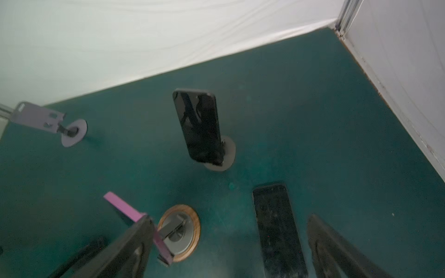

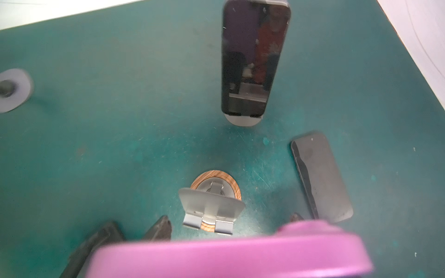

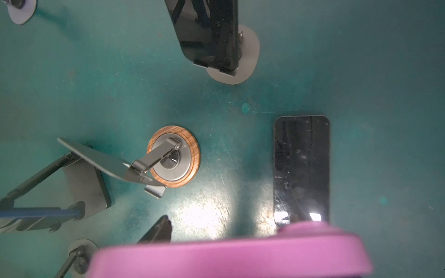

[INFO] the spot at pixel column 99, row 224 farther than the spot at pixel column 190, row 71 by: 4.2 cm
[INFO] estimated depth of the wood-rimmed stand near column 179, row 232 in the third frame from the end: 31.2 cm
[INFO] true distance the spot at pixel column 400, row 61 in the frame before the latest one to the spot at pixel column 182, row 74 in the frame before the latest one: 47.7 cm
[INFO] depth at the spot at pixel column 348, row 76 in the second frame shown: 33.4 cm
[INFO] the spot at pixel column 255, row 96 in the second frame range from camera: 23.7 cm
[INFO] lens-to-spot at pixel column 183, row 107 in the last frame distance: 25.5 cm
